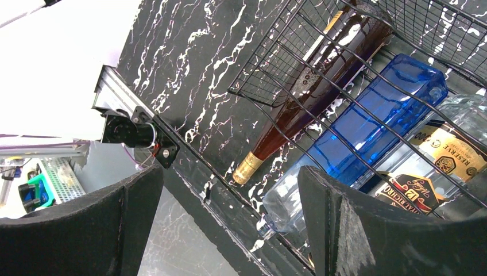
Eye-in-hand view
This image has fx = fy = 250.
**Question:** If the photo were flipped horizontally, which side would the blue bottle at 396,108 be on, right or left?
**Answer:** left

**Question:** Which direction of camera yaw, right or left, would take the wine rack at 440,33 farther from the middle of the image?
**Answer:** left

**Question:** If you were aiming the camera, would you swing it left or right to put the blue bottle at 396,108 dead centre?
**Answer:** right

